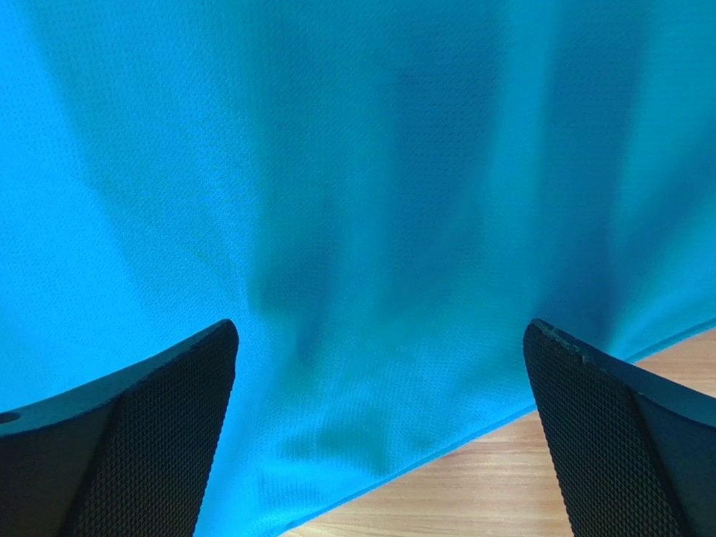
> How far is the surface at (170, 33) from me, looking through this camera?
The camera is 0.121 meters from the surface at (170, 33).
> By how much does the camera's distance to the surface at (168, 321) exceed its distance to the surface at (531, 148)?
About 0.046 meters further away.
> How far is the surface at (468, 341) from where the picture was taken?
It's 0.157 meters away.
